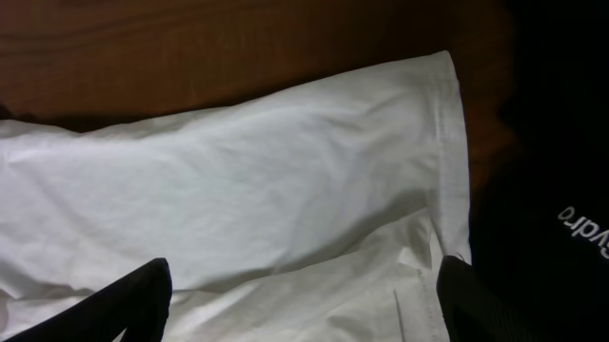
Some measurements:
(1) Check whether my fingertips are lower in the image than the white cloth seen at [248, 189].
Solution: Yes.
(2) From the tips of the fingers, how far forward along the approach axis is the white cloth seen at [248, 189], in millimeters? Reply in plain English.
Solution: The white cloth seen at [248, 189] lies ahead of the gripper tips, along the gripper axis, by 150 millimeters.
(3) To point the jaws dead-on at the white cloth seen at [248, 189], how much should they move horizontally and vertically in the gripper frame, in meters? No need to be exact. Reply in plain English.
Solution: The in-plane displacement from the gripper axis to the white cloth seen at [248, 189] amounts to 0.04 meters left and 0.05 meters down.
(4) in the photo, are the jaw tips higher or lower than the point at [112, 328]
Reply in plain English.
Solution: In the photo, the jaw tips appear higher than the point at [112, 328].
